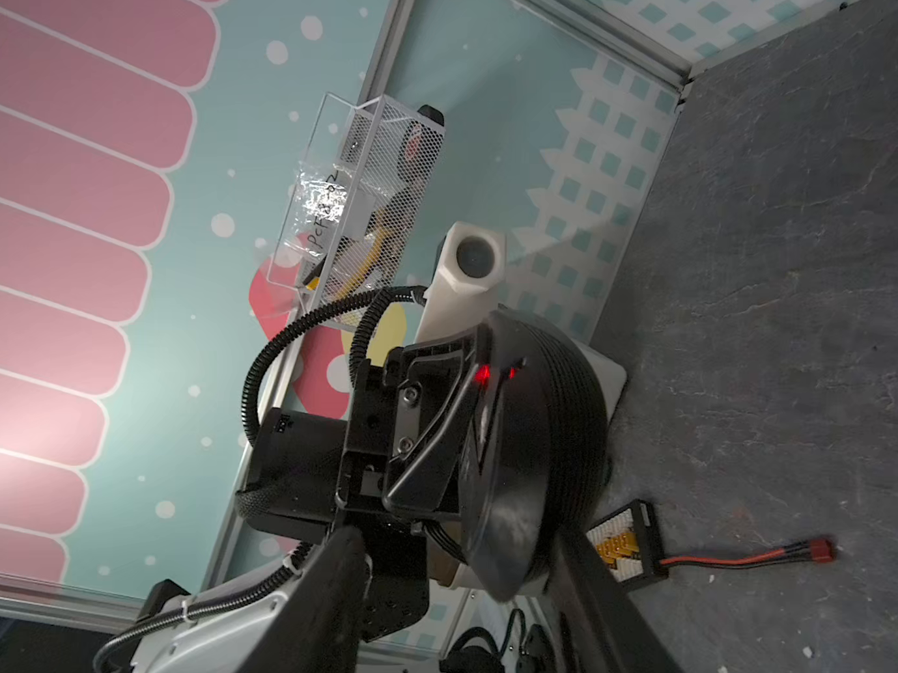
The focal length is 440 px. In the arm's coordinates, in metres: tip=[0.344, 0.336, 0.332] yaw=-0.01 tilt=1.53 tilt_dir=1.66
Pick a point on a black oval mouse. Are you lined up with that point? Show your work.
Black oval mouse: pixel (519, 422)
Going straight down, the gripper lands at: (498, 573)
Error right in the picture: about 0.024 m
Error up in the picture: about 0.019 m
Picture right, in the arm's axes = (cos(yaw), sin(yaw)) = (cos(-0.01), sin(-0.01)) = (1.000, -0.010)
Picture up, in the arm's axes = (-sin(yaw), cos(yaw)) = (0.010, 1.000)
Move = error right * picture right + error up * picture up = 0.024 * (1.000, -0.010) + 0.019 * (0.010, 1.000) = (0.024, 0.019) m
Goal = tip + move = (0.344, 0.336) + (0.024, 0.019) = (0.368, 0.355) m
Distance to move = sqrt(0.024^2 + 0.019^2) = 0.031 m
Lined up (within 0.02 m)? 0.031 >= 0.02, so no
